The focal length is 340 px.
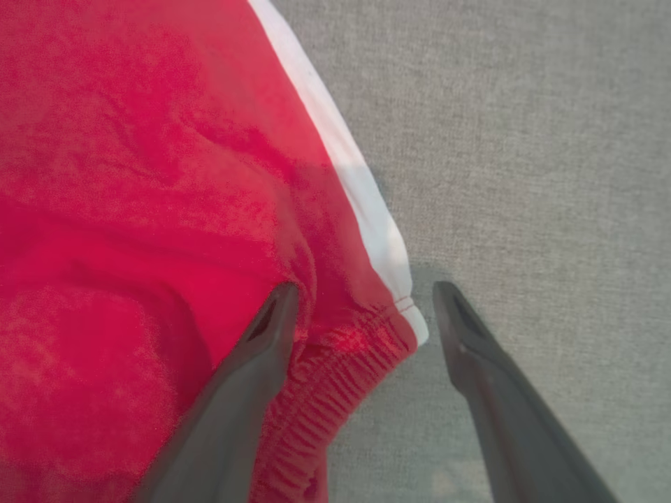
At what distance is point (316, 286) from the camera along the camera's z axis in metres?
0.117

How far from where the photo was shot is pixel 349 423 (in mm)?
120

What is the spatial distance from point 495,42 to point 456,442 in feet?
0.488

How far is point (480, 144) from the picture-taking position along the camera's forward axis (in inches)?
4.67

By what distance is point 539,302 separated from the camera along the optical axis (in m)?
0.118

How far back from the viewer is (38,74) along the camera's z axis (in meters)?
0.126

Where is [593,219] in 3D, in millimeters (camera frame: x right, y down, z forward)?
(96, -12, 117)

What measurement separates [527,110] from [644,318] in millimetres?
92

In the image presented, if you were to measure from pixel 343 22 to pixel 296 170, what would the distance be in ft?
0.182

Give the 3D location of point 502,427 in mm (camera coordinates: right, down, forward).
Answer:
(32, 34, 60)

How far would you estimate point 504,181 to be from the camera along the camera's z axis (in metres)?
0.118

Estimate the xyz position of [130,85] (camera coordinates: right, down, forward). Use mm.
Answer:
(-70, -57, 124)

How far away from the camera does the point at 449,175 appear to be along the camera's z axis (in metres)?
0.119

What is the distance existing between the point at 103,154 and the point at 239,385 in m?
0.101

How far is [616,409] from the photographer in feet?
0.390

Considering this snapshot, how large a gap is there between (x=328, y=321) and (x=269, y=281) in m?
0.024

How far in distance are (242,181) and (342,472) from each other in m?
0.110

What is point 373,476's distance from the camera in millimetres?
122
